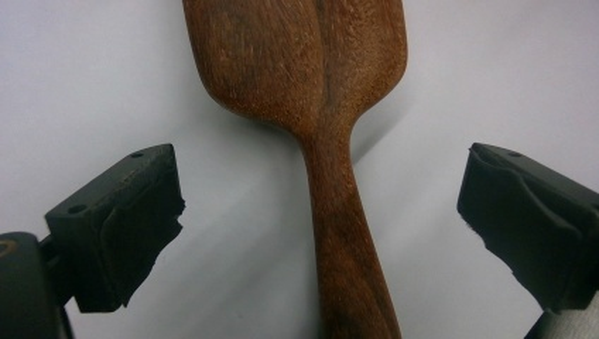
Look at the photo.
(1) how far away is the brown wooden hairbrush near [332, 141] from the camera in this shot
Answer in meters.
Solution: 0.110 meters
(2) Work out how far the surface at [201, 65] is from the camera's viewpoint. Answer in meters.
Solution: 0.108 meters
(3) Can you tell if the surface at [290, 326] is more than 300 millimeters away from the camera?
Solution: nope
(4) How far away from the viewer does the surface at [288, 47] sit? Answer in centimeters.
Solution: 10.5 centimeters
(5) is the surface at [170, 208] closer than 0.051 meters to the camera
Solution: nope
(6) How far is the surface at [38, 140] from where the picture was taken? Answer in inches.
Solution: 5.0 inches
